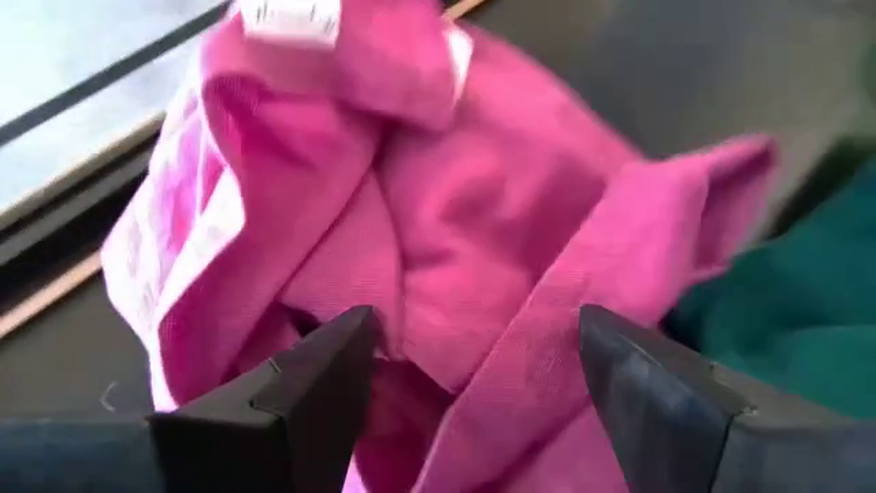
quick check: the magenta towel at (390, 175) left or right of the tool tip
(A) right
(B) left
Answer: B
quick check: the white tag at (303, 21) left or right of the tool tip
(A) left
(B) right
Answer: A
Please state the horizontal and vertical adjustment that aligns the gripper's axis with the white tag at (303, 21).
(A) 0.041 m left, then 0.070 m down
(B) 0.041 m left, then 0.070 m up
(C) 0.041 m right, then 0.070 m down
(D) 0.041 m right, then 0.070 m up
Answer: B
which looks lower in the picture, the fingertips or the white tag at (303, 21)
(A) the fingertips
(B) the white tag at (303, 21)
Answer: A
